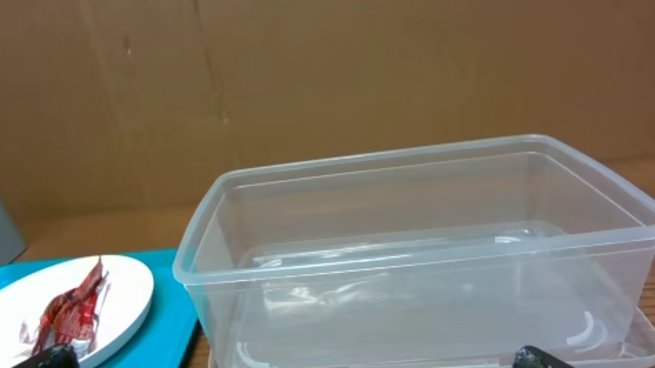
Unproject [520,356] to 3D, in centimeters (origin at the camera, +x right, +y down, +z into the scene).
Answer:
(3.9, 3.5, 9.3)

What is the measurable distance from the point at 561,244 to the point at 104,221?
58.5cm

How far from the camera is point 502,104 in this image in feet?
1.92

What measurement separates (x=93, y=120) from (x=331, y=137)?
0.33 m

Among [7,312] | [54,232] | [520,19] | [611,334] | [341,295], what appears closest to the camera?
[341,295]

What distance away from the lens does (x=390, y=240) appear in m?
0.47

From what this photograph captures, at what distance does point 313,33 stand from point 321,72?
0.155 feet

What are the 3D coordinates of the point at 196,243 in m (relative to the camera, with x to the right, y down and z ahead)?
(-0.099, 0.045, 0.329)

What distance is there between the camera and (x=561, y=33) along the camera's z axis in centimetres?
55.2

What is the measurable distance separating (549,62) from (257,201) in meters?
0.39

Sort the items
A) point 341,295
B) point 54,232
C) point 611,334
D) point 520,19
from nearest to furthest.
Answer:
point 341,295, point 611,334, point 520,19, point 54,232

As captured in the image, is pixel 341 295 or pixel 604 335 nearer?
pixel 341 295

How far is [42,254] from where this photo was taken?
54.8 centimetres

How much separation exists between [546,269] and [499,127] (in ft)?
1.16

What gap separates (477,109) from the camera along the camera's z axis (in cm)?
58.9

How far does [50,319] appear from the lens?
0.36 meters

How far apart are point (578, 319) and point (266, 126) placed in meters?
0.42

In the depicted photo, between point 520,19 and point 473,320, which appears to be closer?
point 473,320

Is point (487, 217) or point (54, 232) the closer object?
point (487, 217)

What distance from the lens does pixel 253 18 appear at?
0.54 metres

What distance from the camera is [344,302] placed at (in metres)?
0.29

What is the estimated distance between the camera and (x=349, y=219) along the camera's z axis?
45.9 centimetres

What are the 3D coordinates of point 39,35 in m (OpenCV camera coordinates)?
(-0.369, -0.191, 0.551)
